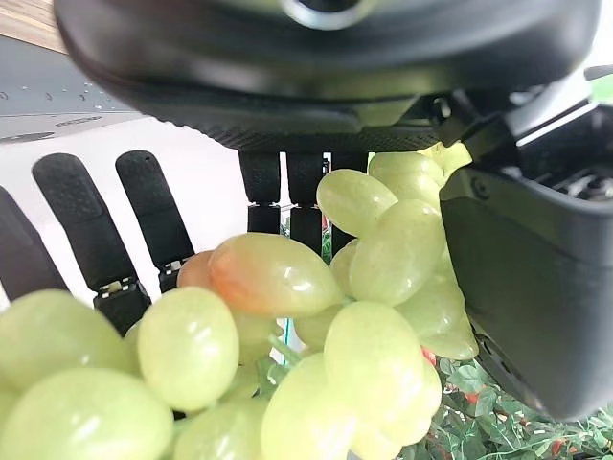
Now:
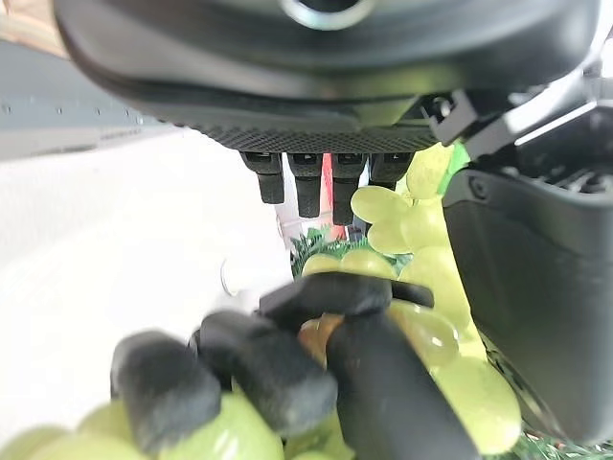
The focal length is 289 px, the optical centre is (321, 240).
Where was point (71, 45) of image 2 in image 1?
on the gripper
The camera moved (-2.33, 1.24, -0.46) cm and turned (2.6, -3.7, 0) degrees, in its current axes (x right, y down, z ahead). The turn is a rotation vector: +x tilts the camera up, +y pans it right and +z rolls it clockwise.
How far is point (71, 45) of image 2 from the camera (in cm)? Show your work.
In image 1: it moves with the camera, so can't triangulate
Estimated depth ≈ 4.5 cm
